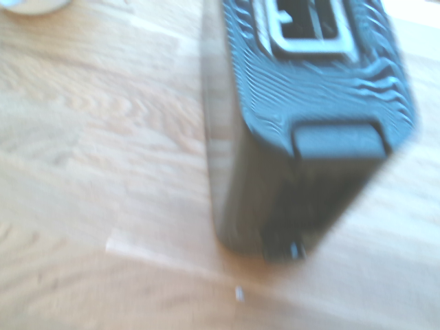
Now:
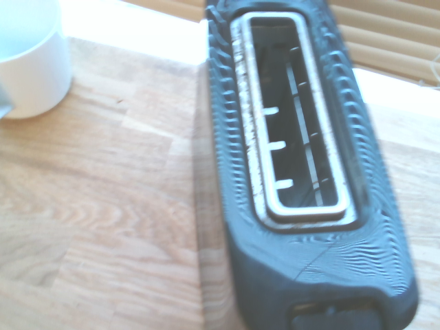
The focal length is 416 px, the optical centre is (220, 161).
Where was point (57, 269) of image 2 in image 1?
[71, 151]
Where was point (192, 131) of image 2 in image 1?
[200, 32]
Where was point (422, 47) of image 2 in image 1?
out of view
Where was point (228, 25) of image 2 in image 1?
out of view
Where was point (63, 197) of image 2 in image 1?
[75, 88]
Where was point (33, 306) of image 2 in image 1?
[49, 183]
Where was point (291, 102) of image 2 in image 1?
out of view
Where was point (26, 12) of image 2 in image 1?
out of view
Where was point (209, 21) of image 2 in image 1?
out of view
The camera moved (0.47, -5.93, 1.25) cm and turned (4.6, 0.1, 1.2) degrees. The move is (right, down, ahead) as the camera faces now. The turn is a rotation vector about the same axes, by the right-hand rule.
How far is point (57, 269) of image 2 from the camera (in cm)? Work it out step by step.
Match in image 1: (71, 151)
Lens distortion: small
Without the rotation = (71, 151) rotated by (-4.6, -0.1, -1.2) degrees = (70, 188)
Disparity in y = 188 - 269 = -81 px
Pixels from centre = 188 - 161 = 27 px
Depth = (focal length * move down - pixels from centre * move ahead) / disparity = (416 * (-5.93) - 27 * 1.25) / (-81) = (-2466.88 - 33.75) / (-81) = -2500.63 / (-81) = 30.9 cm
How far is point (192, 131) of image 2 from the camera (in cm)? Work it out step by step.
Match in image 1: (200, 32)
Lens distortion: small
Without the rotation = (200, 32) rotated by (-4.6, -0.1, -1.2) degrees = (197, 68)
Disparity in y = 68 - 131 = -63 px
Pixels from centre = 68 - 161 = -93 px
Depth = (focal length * move down - pixels from centre * move ahead) / disparity = (416 * (-5.93) - (-93) * 1.25) / (-63) = (-2466.88 - (-116.25)) / (-63) = -2350.63 / (-63) = 37.3 cm
